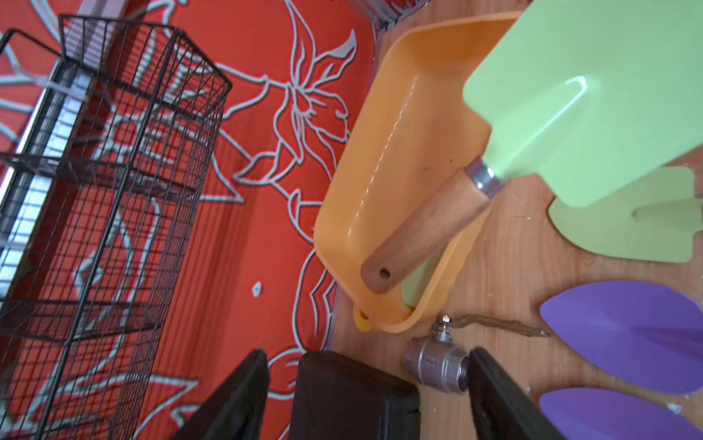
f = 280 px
Give me the depth of pixel <515, 317>.
280 mm.
Give me the depth of pixel <583, 254>.
247 mm.
Give me the depth of pixel <286, 111>.
482 mm.
Give me the depth of pixel <669, 366>.
193 mm.
Give me the depth of pixel <320, 366>.
395 mm.
Give me the depth of pixel <281, 112>.
477 mm.
How far away from the viewer does pixel <560, 104> sit?
106 mm.
Now find how far pixel <515, 317> is from pixel <560, 104>.
236 mm.
